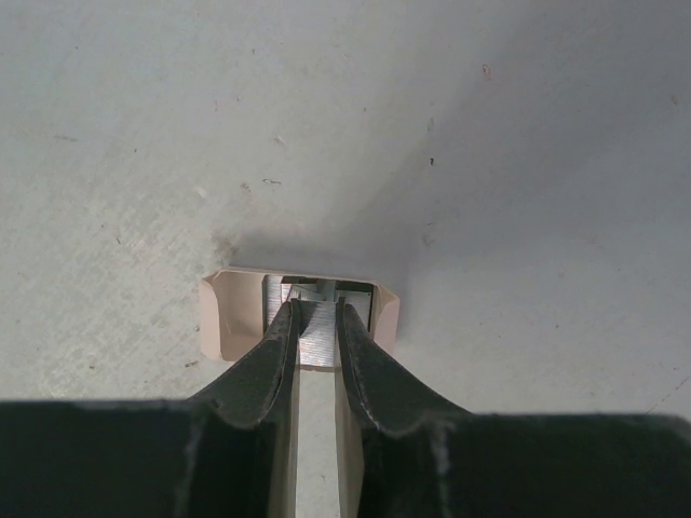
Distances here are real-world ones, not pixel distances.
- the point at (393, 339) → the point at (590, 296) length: 7.0 cm
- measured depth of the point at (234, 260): 16.4 cm
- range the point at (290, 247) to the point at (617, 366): 12.7 cm
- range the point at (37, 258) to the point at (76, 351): 4.1 cm
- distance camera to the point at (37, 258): 16.6 cm
